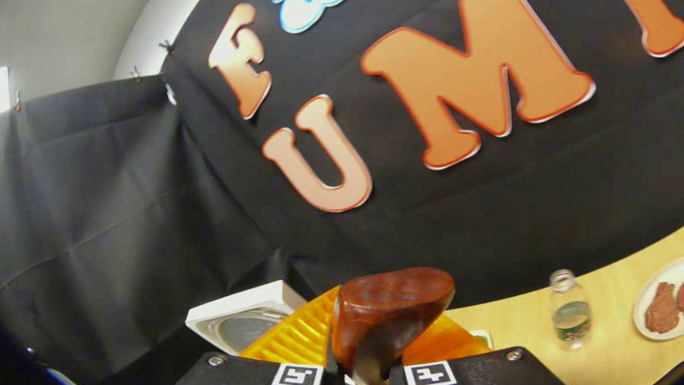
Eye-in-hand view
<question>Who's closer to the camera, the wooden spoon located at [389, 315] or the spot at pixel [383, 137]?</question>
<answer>The wooden spoon located at [389, 315].</answer>
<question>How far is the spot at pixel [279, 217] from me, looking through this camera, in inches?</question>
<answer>39.2 inches.</answer>
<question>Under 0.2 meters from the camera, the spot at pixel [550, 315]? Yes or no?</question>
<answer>No.</answer>
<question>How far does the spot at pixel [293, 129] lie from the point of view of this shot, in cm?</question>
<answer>75.3 centimeters.</answer>
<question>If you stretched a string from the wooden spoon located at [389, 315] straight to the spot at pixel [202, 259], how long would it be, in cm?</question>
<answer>93.1 centimeters.</answer>
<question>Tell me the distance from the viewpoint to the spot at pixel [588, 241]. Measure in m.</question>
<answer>0.443 meters.</answer>
